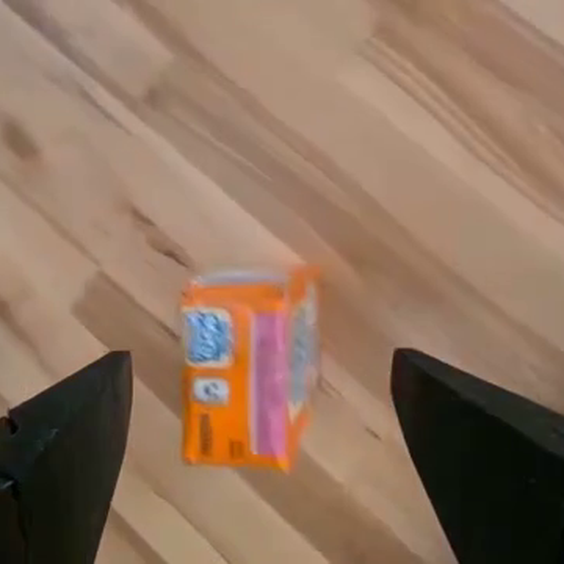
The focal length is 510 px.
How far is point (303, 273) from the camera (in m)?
0.283
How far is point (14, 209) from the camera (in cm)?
35.5
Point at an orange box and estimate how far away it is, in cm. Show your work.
Pixel: (248, 376)
Edge pixels: (249, 271), (249, 466)
Size in the image = 466 - 271 = 195 px
Actual size ≈ 7.3 cm
Distance = focal length · actual size / size in the image = 510 · 7.3 / 195 = 19.1 cm
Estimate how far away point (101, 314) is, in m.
0.344
